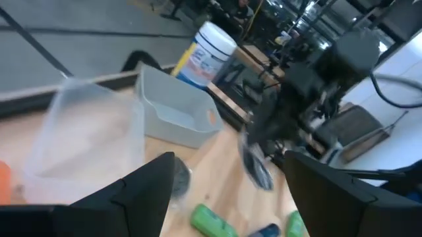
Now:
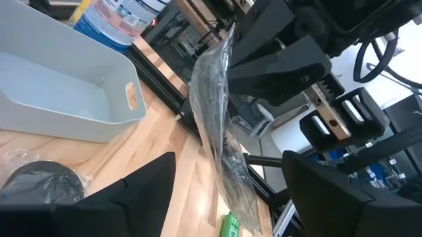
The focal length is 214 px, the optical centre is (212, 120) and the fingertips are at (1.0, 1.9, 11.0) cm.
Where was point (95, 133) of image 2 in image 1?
[191, 139]
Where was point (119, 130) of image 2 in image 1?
[204, 138]
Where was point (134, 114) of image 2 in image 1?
[213, 127]
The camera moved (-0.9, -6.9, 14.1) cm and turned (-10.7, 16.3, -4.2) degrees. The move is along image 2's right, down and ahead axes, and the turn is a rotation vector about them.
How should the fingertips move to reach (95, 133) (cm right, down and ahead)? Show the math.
Same point in image 1: (191, 139)
Lens distortion: small
Corrected for the turn = (191, 139) rotated by (10.7, -16.3, 4.2) degrees = (126, 95)
Shift in y = 95 - 133 = -38 px
Pixels from centre = 95 - 120 = -25 px
Depth = (focal length * move down - pixels from centre * move ahead) / shift = (214 * (-6.9) - (-25) * 14.1) / (-38) = (-1476.6 - (-352.5)) / (-38) = -1124.1 / (-38) = 29.6 cm
Right of the camera ~ -16.3 cm
Down from the camera ~ 1.7 cm
From the fingertips = (right, down, depth) - fingertips = (-16.3, 1.7, 29.6) - (1.0, 1.9, 11.0) = (-17.3, -0.2, 18.6) cm
Would closing now pinch that exact spot? no
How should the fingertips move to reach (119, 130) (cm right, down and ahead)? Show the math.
Same point in image 1: (204, 138)
Lens distortion: small
Corrected for the turn = (204, 138) rotated by (10.7, -16.3, 4.2) degrees = (141, 95)
Shift in y = 95 - 130 = -35 px
Pixels from centre = 95 - 120 = -25 px
Depth = (focal length * move down - pixels from centre * move ahead) / shift = (214 * (-6.9) - (-25) * 14.1) / (-35) = (-1476.6 - (-352.5)) / (-35) = -1124.1 / (-35) = 32.1 cm
Right of the camera ~ -14.1 cm
Down from the camera ~ 1.4 cm
From the fingertips = (right, down, depth) - fingertips = (-14.1, 1.4, 32.1) - (1.0, 1.9, 11.0) = (-15.1, -0.5, 21.1) cm
Would closing now pinch that exact spot? no
